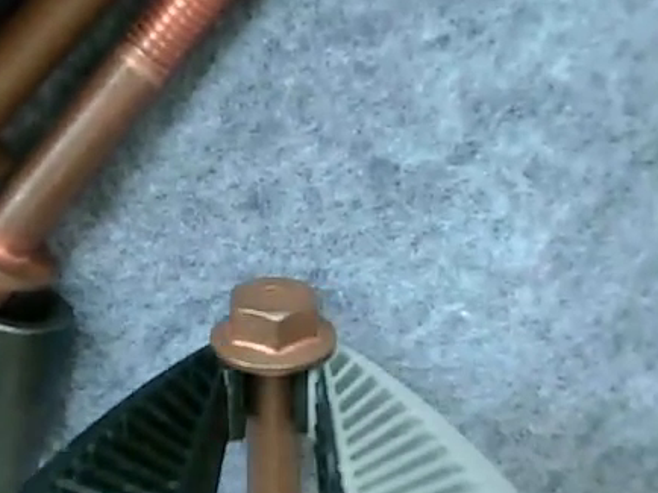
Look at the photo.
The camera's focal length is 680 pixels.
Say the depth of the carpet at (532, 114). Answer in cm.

10.7 cm

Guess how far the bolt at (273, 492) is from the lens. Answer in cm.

11.8 cm

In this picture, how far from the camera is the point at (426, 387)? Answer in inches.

4.8 in

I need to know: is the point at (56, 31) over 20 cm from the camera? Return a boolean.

false

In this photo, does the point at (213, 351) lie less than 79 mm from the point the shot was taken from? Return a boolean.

false

